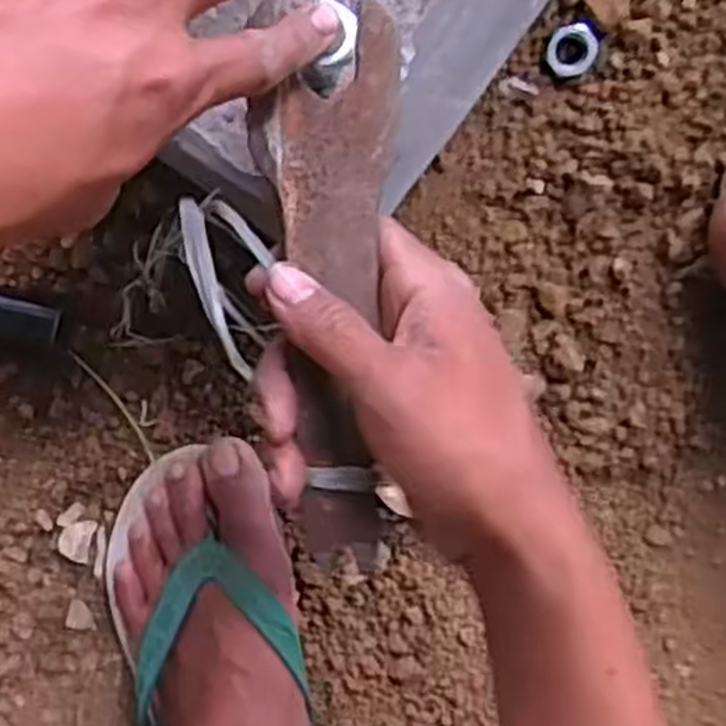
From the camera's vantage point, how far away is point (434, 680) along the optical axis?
519 millimetres

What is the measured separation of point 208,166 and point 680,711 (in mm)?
367

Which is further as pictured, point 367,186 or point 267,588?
point 267,588

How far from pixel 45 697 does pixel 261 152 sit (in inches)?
13.47

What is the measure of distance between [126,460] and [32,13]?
311 millimetres

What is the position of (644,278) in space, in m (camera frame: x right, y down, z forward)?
(0.141, -0.043, 0.519)

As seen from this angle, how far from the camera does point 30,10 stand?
0.243 m

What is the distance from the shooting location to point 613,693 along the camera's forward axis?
1.089 feet

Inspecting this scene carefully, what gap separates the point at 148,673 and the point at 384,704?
0.413ft

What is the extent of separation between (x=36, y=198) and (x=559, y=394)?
341mm

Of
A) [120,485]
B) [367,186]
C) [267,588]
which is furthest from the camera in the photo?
[120,485]

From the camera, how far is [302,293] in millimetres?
348

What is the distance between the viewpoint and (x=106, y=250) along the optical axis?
1.646 feet

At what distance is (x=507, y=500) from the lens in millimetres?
327

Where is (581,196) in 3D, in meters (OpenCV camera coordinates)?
(0.110, -0.086, 0.520)

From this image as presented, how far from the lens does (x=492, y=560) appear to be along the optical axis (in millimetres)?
343

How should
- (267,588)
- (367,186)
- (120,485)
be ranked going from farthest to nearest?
1. (120,485)
2. (267,588)
3. (367,186)

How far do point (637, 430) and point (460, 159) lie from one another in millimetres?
170

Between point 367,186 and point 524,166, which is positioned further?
point 524,166

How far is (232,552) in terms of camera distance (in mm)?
490

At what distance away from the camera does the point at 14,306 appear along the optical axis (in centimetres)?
48.7

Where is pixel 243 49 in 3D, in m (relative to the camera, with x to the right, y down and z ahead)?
(-0.038, -0.097, 0.297)

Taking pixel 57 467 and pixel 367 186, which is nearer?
pixel 367 186
